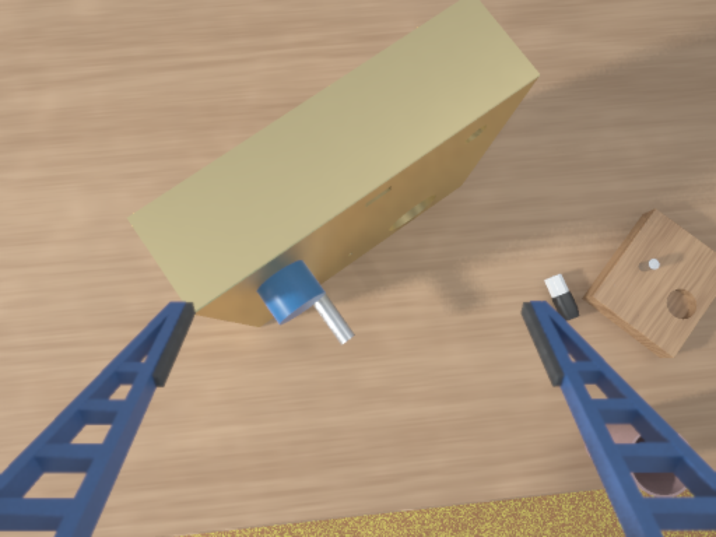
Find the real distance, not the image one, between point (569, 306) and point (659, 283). 70 mm
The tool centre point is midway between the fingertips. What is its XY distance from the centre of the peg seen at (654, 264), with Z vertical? 227 mm
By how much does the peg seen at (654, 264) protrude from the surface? 13 mm
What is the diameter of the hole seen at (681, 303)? 23 mm
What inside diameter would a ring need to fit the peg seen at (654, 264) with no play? 8 mm
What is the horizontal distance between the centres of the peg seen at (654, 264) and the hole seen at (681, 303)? 39 mm
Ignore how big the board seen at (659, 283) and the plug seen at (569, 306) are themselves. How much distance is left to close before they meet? 10 mm
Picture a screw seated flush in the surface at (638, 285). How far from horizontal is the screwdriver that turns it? 90°
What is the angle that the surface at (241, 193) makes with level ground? 0°
